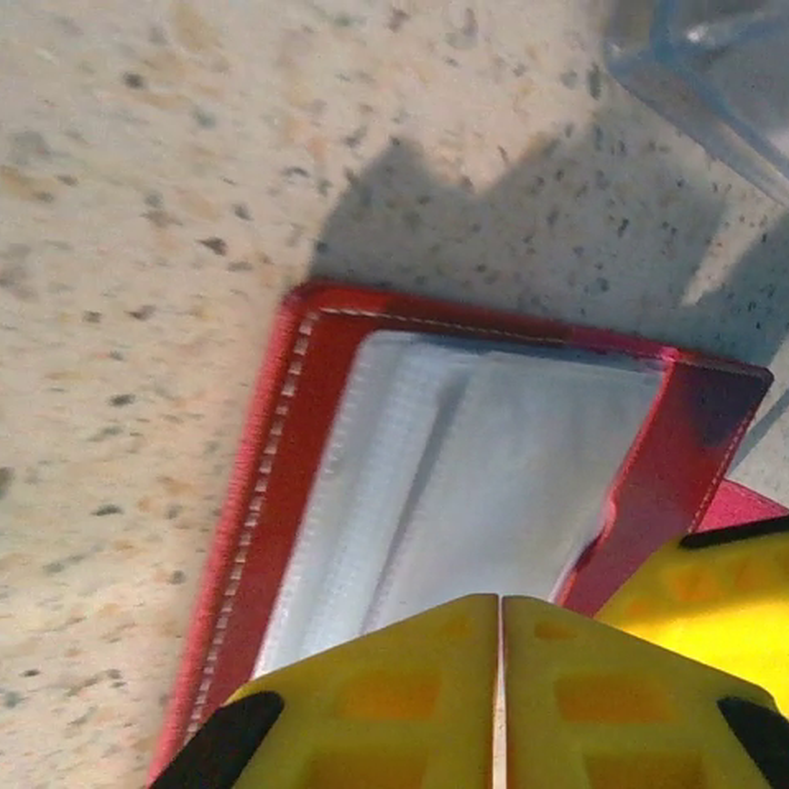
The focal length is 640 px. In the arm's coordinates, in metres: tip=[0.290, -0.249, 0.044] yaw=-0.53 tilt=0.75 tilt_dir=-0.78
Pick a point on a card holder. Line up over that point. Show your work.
Card holder: pixel (461, 475)
Going straight down, the gripper lands at: (413, 542)
Gap right in the image ≈ 0.010 m
Gap up in the image ≈ 0.008 m
Image right, in the arm's axes = (cos(yaw), sin(yaw)) = (cos(-0.53), sin(-0.53)) = (0.863, -0.506)
Image up, in the arm's axes = (-sin(yaw), cos(yaw)) = (0.506, 0.863)
Move = gap right · image right + gap up · image up = 0.010 · (0.863, -0.506) + 0.008 · (0.506, 0.863) = (0.013, 0.002) m
Goal = tip + move = (0.290, -0.249) + (0.013, 0.002) = (0.303, -0.247) m
Length of the move = √(0.013² + 0.002²) = 0.013 m
Lined up before moving (within 0.02 m)? 0.013 < 0.02, so yes
